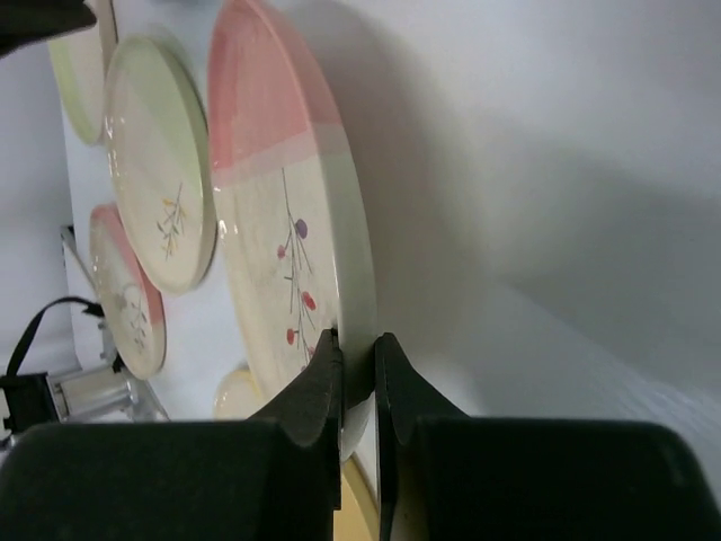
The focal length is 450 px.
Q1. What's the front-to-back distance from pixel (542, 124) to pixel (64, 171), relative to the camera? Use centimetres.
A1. 59.0

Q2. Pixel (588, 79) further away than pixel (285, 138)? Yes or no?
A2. no

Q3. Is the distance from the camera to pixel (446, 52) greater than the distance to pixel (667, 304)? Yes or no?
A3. yes

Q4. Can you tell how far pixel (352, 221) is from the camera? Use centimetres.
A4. 11.8

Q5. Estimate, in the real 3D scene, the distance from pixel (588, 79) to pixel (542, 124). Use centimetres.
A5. 1.7

